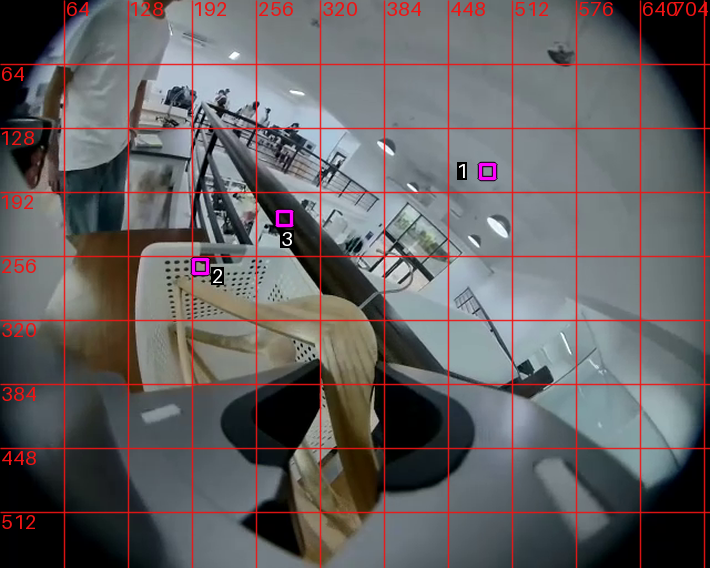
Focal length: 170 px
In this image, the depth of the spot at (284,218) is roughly 34.3 cm.
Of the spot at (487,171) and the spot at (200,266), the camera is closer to the spot at (200,266).
